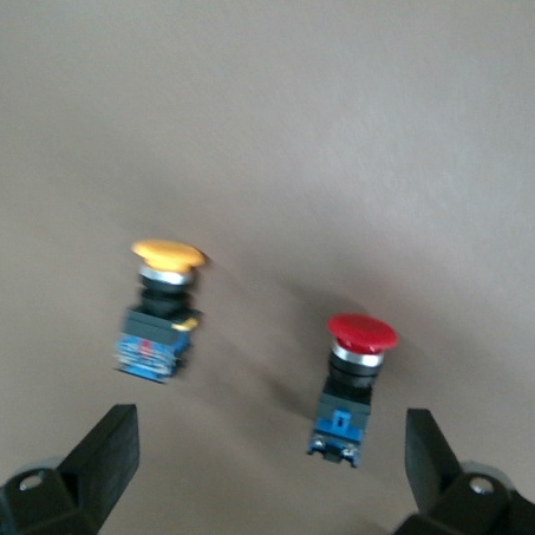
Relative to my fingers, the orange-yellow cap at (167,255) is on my left.
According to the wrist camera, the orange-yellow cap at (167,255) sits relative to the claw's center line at 47 mm up.
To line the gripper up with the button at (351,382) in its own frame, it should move 36 mm to the right and 21 mm down.
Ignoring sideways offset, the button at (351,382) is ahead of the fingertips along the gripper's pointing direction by 84 mm.
